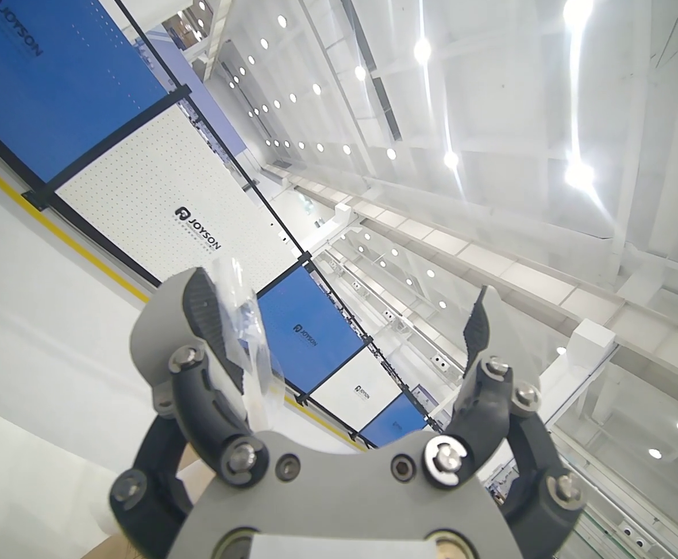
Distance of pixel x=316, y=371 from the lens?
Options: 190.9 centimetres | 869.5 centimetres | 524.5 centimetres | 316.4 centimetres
316.4 centimetres
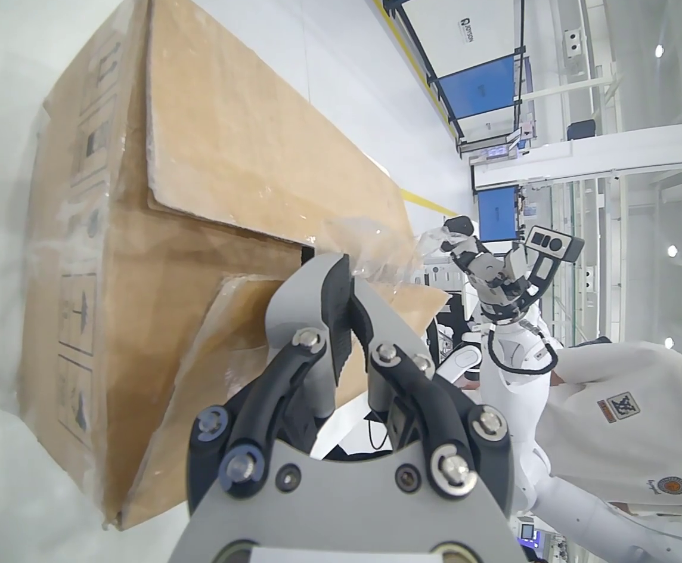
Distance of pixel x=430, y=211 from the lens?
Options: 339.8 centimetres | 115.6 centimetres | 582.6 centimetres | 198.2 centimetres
339.8 centimetres
